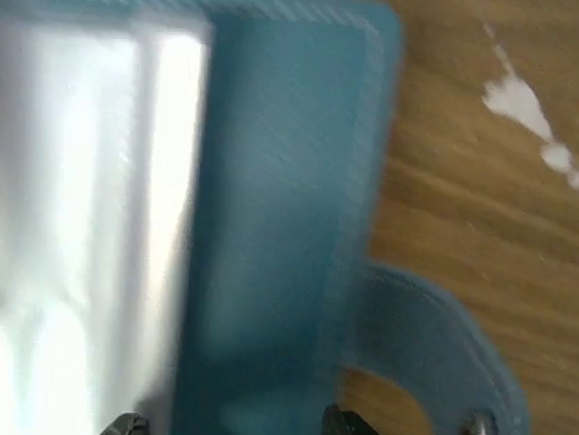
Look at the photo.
As far as I can tell, the spot at column 557, row 28 is 106 mm from the camera.
As far as I can tell, the spot at column 50, row 214 is 91 mm from the camera.
As far as I can tell, the spot at column 506, row 424 is 83 mm from the camera.
As far as I can tell, the spot at column 425, row 61 is 108 mm from the camera.
As far as I can tell, the spot at column 571, row 145 is 105 mm from the camera.
As far as I can tell, the spot at column 86, row 53 is 86 mm from the camera.
